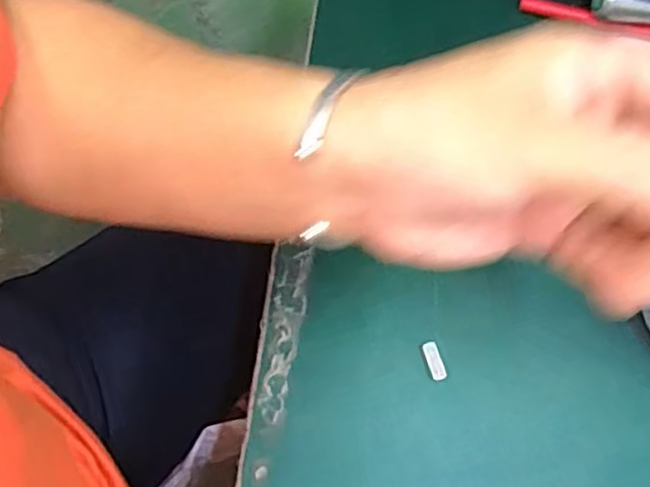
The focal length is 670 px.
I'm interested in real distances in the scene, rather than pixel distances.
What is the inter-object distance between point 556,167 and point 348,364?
7.90 inches

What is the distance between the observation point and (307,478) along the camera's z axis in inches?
12.96

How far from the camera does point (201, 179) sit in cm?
24.6

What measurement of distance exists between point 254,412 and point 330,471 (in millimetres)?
48

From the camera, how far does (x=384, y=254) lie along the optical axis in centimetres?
22.3

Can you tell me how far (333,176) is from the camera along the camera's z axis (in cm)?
20.9

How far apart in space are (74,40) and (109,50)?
1.6 centimetres

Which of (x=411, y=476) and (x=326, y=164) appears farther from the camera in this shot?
(x=411, y=476)

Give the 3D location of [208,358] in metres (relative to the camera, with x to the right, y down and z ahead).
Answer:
(-0.090, 0.089, 0.516)

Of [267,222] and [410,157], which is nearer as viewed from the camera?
[410,157]

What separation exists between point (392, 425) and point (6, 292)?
322 mm

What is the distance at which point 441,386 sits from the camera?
348 mm

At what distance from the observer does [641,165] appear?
0.169 meters

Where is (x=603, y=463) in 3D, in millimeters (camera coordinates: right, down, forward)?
(143, 113, 340)

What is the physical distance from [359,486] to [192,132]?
0.196 m

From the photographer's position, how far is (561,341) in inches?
14.27

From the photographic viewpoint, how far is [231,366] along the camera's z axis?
0.519 meters

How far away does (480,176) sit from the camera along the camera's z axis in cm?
18.4

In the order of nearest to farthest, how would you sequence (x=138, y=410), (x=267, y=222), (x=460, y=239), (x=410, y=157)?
(x=410, y=157)
(x=460, y=239)
(x=267, y=222)
(x=138, y=410)

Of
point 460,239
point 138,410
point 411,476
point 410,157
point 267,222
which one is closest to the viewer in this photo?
point 410,157

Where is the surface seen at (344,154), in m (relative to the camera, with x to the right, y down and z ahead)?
(0.006, -0.027, 0.201)

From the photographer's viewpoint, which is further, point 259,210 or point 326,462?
point 326,462

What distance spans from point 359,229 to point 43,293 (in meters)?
0.364
